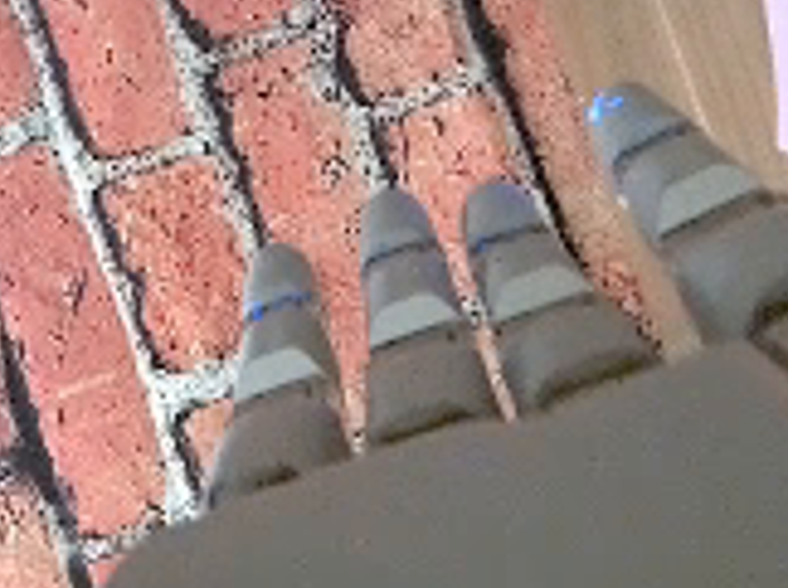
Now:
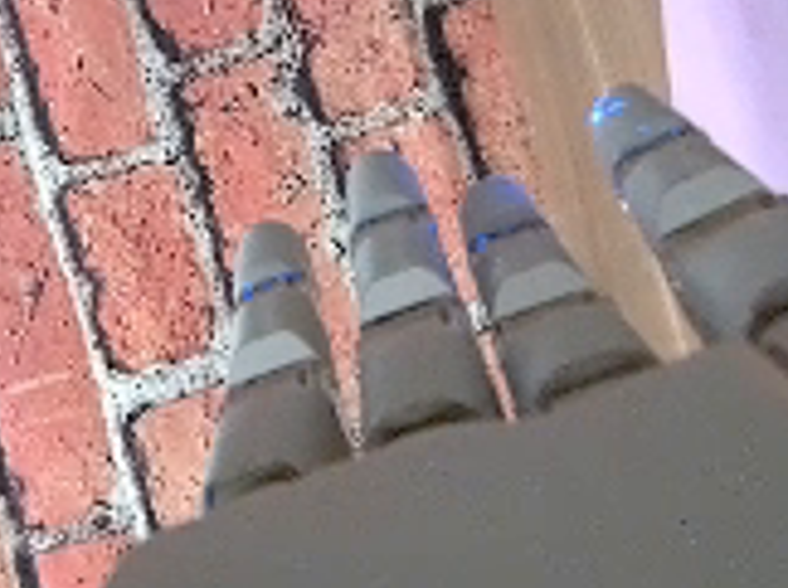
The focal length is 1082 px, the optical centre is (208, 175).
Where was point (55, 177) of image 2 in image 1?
[91, 175]
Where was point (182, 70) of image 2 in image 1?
[214, 59]
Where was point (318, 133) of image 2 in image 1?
[358, 115]
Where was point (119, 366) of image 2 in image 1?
[166, 366]
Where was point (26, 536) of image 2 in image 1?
[79, 545]
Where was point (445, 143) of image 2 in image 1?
[489, 118]
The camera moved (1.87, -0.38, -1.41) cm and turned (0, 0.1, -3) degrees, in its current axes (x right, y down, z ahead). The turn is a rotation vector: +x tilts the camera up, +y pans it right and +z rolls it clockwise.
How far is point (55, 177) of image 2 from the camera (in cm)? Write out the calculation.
Same point in image 1: (91, 175)
Lens distortion: small
Without the rotation = (91, 175) rotated by (0, -0.1, 3) degrees = (89, 169)
Parallax in x = 89 − 55 = 34 px
Pixels from centre = 89 − 208 = -119 px
Depth = (focal length × move right − pixels from centre × move ahead) / parallax = (1082 × 1.87 − (-119) × (-1.41)) / 34 = (2023.34 − 167.79) / 34 = 1855.55 / 34 = 54.6 cm
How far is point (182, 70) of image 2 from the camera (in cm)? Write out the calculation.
Same point in image 1: (214, 59)
Lens distortion: small, but non-square pixels can throw off triangulation
Estimated depth ≈ 55.0 cm
